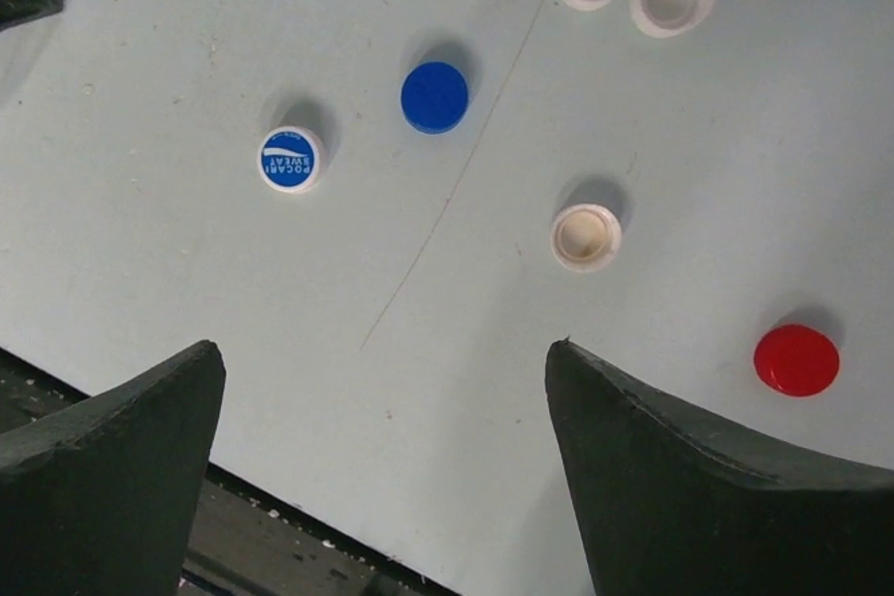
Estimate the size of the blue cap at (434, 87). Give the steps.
Actual size: about 3.0 cm
Endpoints: (434, 62), (434, 133)
Apparent size = 133 - 62 = 71 px
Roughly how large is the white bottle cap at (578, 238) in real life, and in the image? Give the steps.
Actual size: about 3.0 cm
Endpoints: (551, 238), (621, 238)
Apparent size = 621 - 551 = 70 px
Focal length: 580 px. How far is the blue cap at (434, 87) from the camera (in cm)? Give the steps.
Distance from the camera = focal length * actual size / apparent size = 580 * 3.0 / 71 = 24.5 cm
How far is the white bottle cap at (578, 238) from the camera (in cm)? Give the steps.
Distance from the camera = focal length * actual size / apparent size = 580 * 3.0 / 70 = 24.9 cm
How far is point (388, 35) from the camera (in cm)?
25.9
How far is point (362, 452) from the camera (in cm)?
29.7
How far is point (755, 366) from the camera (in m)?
0.270
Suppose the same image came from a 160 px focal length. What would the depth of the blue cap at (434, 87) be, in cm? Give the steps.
Distance from the camera = focal length * actual size / apparent size = 160 * 3.0 / 71 = 6.8 cm
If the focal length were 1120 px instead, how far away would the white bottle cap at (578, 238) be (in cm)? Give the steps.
Distance from the camera = focal length * actual size / apparent size = 1120 * 3.0 / 70 = 48.0 cm
